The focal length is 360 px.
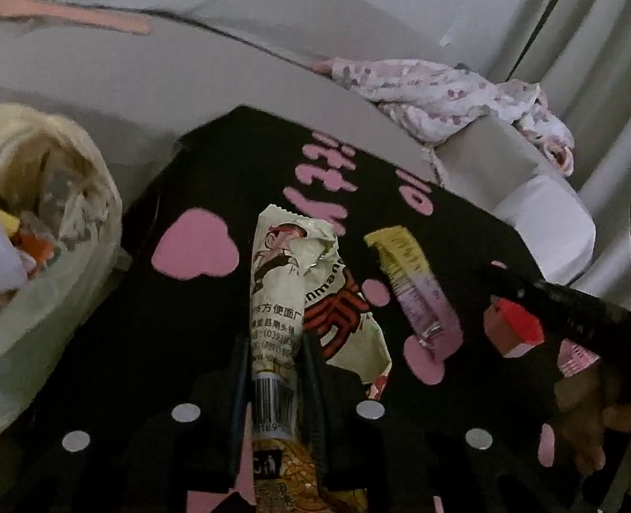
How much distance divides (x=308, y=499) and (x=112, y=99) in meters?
0.543

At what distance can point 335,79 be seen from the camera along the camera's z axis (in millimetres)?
913

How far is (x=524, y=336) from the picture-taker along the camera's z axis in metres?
0.301

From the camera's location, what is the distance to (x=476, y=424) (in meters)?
0.239

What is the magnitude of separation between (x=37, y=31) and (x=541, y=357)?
101.4 centimetres

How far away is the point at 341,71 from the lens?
0.900m

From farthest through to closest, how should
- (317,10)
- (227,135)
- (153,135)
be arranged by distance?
(317,10) → (153,135) → (227,135)

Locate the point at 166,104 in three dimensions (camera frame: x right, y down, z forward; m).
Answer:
(-0.220, -0.232, 0.472)

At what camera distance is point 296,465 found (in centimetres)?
9.5

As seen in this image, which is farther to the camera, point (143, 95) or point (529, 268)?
point (529, 268)

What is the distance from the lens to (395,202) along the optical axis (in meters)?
0.439

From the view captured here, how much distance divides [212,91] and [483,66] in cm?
118.6

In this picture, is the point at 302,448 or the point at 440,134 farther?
the point at 440,134

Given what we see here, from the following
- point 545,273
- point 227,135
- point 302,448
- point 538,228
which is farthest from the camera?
point 545,273

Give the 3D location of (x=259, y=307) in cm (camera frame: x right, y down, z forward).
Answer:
(-1.9, 1.8, 12.3)

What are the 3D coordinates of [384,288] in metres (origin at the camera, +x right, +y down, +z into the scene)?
(0.060, 0.028, 0.305)

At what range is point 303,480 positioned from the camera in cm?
9.3

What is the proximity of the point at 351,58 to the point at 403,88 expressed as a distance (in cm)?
18.8

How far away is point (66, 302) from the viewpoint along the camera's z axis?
0.162 m

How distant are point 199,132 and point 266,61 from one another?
1.453 feet

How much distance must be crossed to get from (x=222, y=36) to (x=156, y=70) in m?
0.379

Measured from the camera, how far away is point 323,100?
74.2cm

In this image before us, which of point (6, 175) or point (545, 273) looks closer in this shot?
point (6, 175)
